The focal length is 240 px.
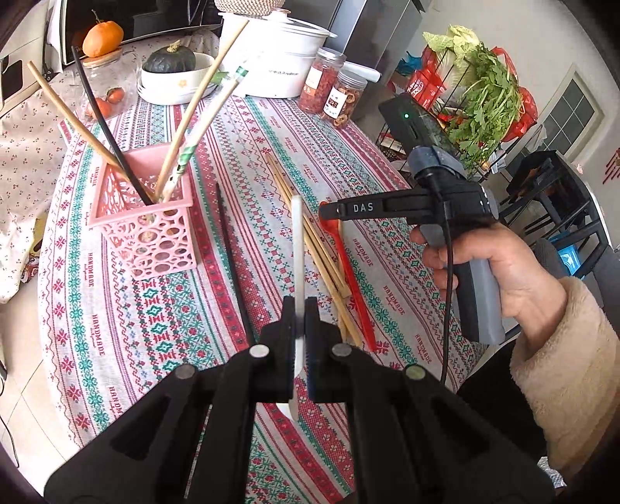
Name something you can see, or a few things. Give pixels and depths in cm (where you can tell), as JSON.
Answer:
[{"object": "tablecloth", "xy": [240, 128], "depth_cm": 35.5}, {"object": "pink basket", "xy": [155, 232], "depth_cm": 15.4}, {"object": "white utensil", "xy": [297, 248]}]

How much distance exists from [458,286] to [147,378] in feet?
0.876

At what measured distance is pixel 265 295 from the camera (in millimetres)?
223

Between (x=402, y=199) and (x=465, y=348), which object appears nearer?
(x=402, y=199)

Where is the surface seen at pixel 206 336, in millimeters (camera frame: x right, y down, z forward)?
(-81, 80, 186)

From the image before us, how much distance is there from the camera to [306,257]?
10.21 inches

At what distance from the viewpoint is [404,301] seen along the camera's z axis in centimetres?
25.8

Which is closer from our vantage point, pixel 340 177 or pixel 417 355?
pixel 417 355

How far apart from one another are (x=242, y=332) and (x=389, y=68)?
1356 millimetres

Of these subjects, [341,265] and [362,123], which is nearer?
[341,265]

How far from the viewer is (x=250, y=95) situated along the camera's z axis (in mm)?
427

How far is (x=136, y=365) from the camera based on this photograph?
5.87 inches

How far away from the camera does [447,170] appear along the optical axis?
136 millimetres

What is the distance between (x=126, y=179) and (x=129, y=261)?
0.069m

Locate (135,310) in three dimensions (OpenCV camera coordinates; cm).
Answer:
(-15.0, 6.1, 17.5)

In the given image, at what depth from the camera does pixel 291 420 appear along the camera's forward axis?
0.161m

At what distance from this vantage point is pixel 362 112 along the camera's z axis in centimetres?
108.9

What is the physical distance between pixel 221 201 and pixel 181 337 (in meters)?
0.160
